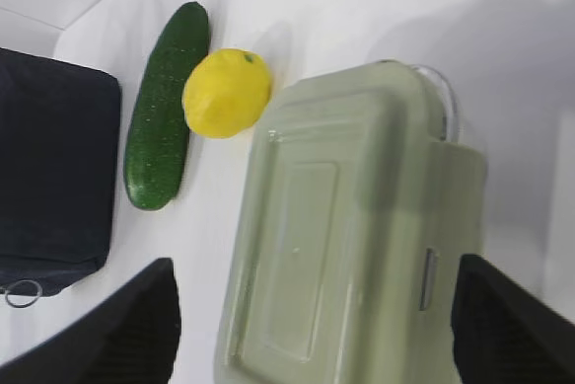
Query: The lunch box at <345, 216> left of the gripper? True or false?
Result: false
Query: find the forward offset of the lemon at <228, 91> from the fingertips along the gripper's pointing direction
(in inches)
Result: Close to 7.4 inches.
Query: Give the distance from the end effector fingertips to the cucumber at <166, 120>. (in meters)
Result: Distance is 0.285 meters.
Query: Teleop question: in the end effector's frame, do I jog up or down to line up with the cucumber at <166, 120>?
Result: The gripper should go down.
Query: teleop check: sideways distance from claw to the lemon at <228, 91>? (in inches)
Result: About 1.8 inches to the left.
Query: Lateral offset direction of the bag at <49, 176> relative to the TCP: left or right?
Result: Hmm, left.
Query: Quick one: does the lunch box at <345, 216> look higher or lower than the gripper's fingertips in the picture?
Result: The lunch box at <345, 216> is higher in the picture.
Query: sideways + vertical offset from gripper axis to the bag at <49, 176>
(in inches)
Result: The gripper should go 9.3 inches to the left and 4.0 inches down.
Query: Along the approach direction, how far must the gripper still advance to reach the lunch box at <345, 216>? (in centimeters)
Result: Around 3.8 centimeters to go.
